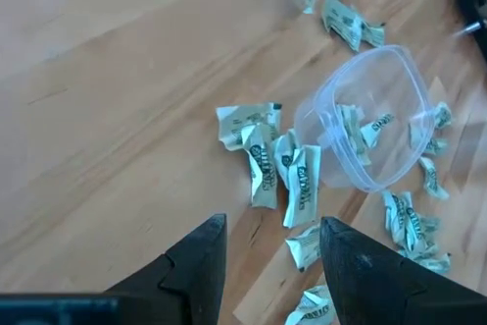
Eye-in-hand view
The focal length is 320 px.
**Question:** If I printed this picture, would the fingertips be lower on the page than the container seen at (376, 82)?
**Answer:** Yes.

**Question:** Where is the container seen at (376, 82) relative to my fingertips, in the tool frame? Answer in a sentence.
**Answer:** Move 127 mm to the right, 35 mm up and 260 mm forward.

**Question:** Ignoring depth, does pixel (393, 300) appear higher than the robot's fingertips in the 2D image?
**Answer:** No.

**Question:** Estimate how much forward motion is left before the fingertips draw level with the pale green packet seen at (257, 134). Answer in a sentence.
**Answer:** The remaining forward travel before the fingers are even with the pale green packet seen at (257, 134) is 120 mm.

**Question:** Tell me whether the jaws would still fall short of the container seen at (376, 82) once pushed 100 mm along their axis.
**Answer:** Yes

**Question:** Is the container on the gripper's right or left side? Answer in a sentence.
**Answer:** The side of the gripper that the container is on is the right.

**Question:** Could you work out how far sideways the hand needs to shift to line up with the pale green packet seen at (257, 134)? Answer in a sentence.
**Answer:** Seen from the wrist camera, the pale green packet seen at (257, 134) is offset from the fingertips by 5 mm to the left.

